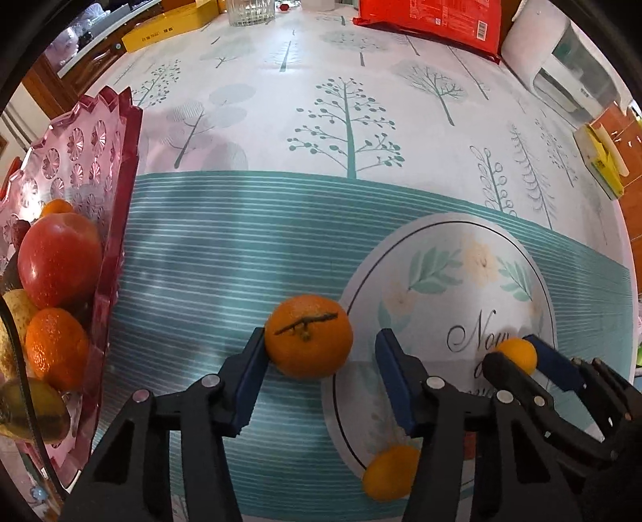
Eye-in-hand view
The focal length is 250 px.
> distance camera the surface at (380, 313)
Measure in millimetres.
Around 132mm
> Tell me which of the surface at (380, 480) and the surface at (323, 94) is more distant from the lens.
The surface at (323, 94)
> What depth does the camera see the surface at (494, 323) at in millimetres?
Around 134mm
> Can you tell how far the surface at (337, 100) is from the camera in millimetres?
Around 171mm
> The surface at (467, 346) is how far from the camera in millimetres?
Around 130mm
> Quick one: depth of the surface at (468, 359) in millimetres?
Around 128mm
